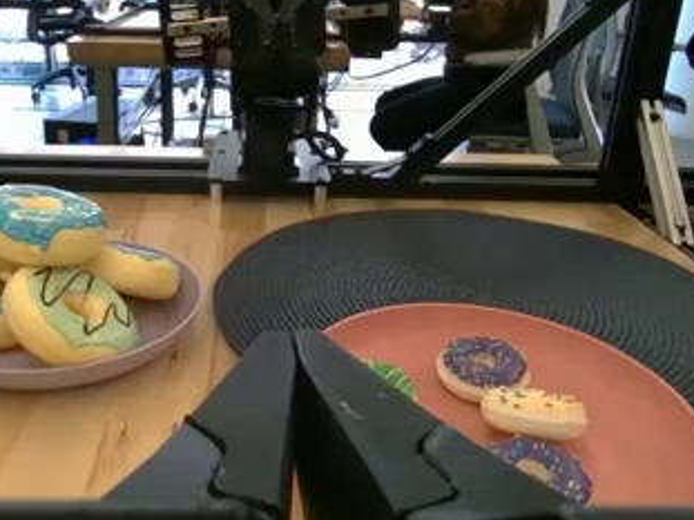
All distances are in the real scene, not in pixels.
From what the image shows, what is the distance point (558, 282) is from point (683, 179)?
1.006 ft

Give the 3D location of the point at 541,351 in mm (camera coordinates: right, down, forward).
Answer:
(111, 53, 447)

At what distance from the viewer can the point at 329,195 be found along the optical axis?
0.768 m

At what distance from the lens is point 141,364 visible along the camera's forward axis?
1.428ft

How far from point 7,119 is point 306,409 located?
426.8 cm

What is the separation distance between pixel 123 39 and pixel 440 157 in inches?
55.41

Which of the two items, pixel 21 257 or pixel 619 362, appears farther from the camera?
pixel 619 362

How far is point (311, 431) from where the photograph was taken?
0.289ft

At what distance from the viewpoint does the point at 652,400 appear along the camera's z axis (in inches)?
15.83

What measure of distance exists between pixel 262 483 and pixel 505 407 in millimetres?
337

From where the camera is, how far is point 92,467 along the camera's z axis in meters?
0.345

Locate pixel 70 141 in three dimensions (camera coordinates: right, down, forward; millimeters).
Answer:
(-1029, -441, 2560)

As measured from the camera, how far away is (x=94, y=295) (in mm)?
415

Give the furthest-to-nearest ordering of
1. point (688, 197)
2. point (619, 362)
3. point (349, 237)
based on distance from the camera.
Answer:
point (688, 197) > point (349, 237) > point (619, 362)

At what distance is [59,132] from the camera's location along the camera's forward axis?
8.482 feet

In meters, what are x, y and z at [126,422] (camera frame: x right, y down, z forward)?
(-0.120, 0.088, 0.380)

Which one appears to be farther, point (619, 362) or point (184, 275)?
point (184, 275)

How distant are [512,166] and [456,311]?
0.426 m

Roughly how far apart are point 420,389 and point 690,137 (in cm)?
399.5

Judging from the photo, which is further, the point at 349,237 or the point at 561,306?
the point at 349,237

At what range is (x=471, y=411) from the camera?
405 mm

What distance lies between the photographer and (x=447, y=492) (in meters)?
0.063

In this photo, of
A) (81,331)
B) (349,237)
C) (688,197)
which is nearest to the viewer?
(81,331)
